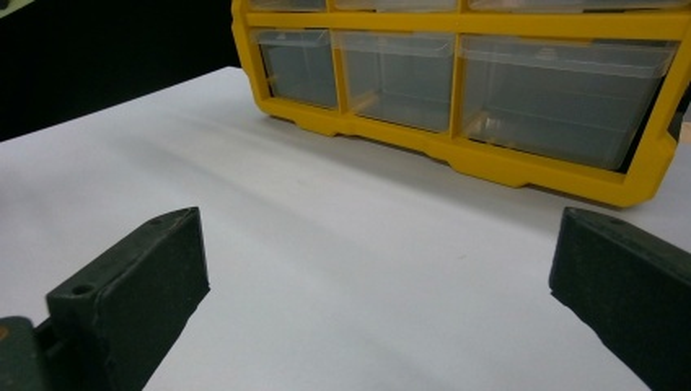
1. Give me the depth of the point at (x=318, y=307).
0.199 meters
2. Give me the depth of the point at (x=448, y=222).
0.246 meters
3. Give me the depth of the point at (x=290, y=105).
0.405 meters
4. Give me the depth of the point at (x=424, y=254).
0.223 meters
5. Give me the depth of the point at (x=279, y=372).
0.170 meters
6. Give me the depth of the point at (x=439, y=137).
0.299 meters
